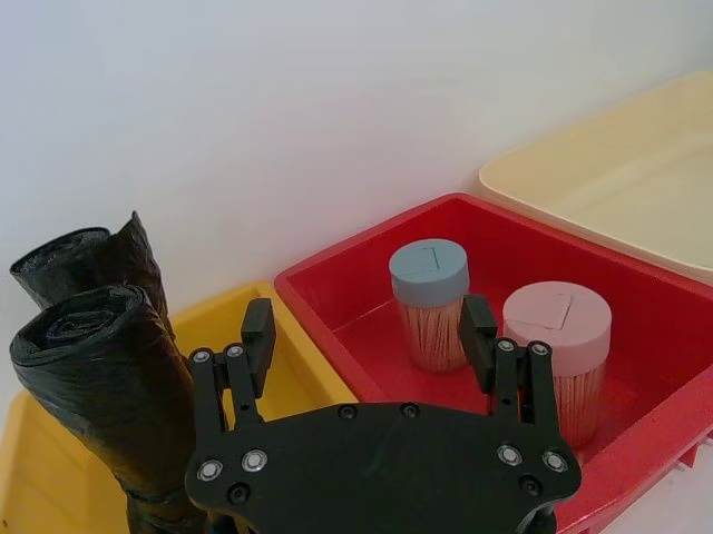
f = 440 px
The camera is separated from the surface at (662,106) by 49.5 cm.
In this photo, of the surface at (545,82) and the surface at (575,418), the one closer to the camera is the surface at (575,418).
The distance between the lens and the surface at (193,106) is 29.1 cm.
